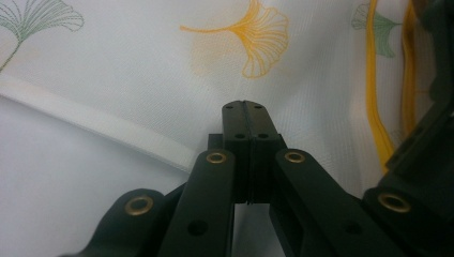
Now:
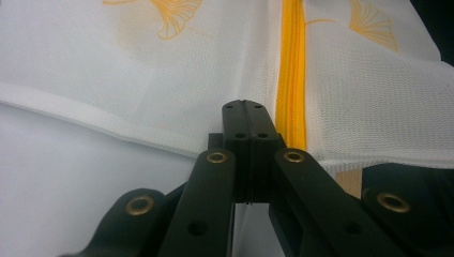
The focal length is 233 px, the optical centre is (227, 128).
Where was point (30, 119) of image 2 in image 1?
[101, 144]
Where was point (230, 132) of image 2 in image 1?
on the gripper
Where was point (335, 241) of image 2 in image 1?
on the gripper
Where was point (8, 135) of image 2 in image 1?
[78, 159]
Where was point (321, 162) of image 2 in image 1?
hidden
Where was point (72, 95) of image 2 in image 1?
[148, 125]
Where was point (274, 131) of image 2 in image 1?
on the gripper
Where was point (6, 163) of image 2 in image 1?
[77, 190]
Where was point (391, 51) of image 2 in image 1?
out of view
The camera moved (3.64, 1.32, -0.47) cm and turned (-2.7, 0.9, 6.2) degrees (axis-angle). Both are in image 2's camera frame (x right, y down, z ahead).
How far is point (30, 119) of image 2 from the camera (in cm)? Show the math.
In image 1: (101, 144)
Lens distortion: small
Without the rotation = (101, 144) rotated by (2.7, -0.9, -6.2) degrees = (99, 147)
Shift in x = 99 - 30 = 69 px
Pixels from centre = 99 - 227 = -128 px
Depth = (focal length × move right - pixels from centre × move ahead) / shift = (233 × 3.64 - (-128) × (-0.47)) / 69 = (848.12 - 60.16) / 69 = 787.96 / 69 = 11.4 cm
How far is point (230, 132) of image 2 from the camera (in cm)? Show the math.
In image 1: it moves with the camera, so can't triangulate
Depth by eye ≈ 7.3 cm
